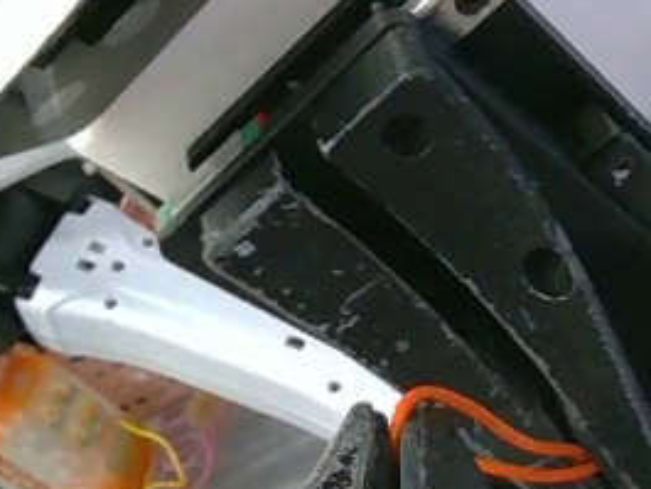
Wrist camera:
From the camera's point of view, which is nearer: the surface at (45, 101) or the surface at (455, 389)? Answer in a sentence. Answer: Between the surface at (455, 389) and the surface at (45, 101), the nearer to the camera turns out to be the surface at (45, 101).
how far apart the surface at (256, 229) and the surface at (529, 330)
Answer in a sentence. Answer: Measured point to point, the surface at (256, 229) and the surface at (529, 330) are 48 mm apart.
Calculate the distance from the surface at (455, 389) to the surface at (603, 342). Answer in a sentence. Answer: The surface at (603, 342) lies at a distance from the surface at (455, 389) of about 28 mm.
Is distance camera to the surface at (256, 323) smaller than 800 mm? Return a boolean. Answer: true
